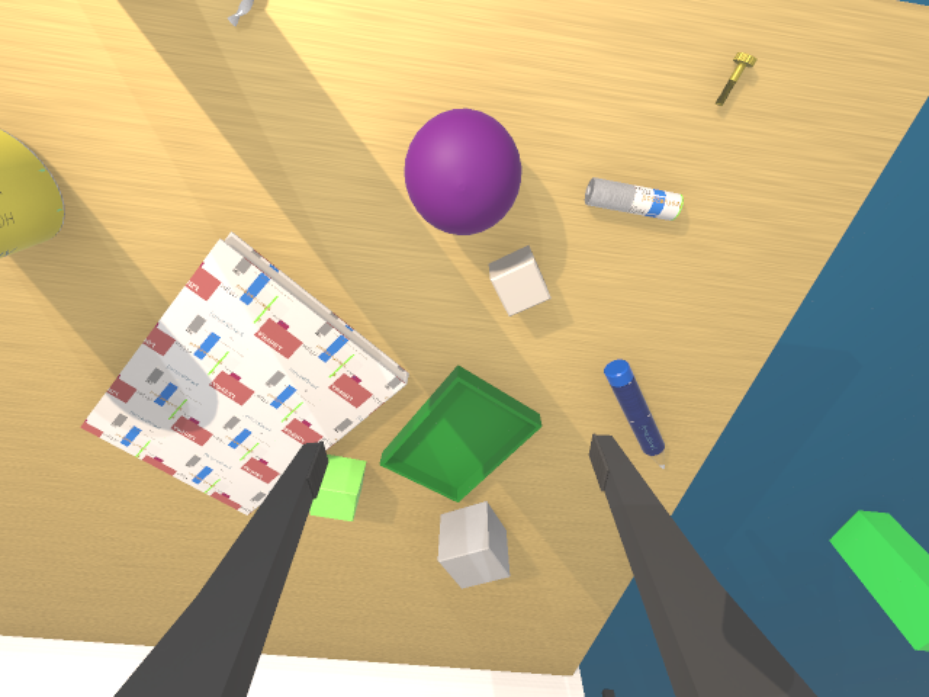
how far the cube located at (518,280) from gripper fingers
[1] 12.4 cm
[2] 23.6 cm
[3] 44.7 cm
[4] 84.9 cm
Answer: 1
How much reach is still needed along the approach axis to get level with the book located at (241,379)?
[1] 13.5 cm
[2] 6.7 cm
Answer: 1
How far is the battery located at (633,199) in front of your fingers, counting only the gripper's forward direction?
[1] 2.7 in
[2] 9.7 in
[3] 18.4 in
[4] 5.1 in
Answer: 4
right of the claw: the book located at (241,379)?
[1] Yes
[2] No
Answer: 2
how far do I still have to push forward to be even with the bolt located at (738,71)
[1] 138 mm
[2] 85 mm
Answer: 1
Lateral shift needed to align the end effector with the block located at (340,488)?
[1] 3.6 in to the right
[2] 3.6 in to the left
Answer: 2
